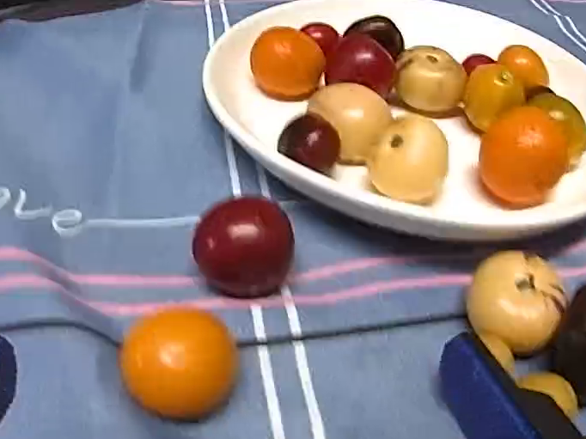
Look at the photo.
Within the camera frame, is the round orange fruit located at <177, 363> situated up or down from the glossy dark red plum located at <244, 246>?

Down

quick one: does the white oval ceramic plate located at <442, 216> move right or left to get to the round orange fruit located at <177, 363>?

Left

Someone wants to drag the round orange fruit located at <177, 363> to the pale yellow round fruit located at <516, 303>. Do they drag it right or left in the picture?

Right

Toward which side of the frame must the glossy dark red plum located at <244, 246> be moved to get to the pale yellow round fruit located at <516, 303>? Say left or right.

Right

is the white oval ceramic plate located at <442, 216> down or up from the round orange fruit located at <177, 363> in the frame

Up

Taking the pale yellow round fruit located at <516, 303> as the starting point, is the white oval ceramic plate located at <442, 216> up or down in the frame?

Up

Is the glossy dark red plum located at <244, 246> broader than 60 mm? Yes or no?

No

